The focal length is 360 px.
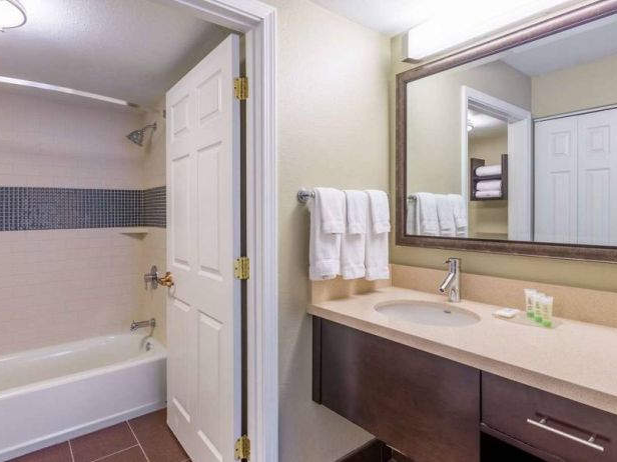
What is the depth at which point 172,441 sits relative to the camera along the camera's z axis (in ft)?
6.71

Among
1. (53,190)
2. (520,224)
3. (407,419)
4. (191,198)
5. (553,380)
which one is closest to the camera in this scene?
(553,380)

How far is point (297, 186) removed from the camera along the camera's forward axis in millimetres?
1505

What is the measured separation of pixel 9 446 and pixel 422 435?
2125 millimetres

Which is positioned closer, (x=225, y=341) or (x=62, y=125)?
(x=225, y=341)

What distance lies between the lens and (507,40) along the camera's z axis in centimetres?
142

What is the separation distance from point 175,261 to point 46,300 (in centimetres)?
150

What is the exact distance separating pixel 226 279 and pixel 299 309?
13.1 inches

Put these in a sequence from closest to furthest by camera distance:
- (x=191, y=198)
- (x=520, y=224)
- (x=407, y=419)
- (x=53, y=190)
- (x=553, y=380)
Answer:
1. (x=553, y=380)
2. (x=407, y=419)
3. (x=520, y=224)
4. (x=191, y=198)
5. (x=53, y=190)

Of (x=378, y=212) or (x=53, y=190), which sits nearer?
(x=378, y=212)

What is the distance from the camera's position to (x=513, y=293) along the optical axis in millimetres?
1410

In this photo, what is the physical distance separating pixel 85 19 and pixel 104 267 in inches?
75.9

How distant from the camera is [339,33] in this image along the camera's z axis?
5.37 ft

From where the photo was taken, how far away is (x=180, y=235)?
1.91m

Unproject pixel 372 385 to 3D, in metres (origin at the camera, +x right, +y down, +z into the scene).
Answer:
(0.23, 0.56, 1.29)

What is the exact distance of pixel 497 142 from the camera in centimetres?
149

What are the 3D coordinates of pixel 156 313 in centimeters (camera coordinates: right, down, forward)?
(-118, 64, 282)

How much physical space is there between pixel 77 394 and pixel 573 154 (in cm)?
271

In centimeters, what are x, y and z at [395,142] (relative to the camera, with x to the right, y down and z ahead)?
(45, -45, 184)

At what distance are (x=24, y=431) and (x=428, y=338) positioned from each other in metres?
2.20

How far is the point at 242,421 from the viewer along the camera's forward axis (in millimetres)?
1536

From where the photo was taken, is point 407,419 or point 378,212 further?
point 378,212

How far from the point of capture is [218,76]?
1538 millimetres
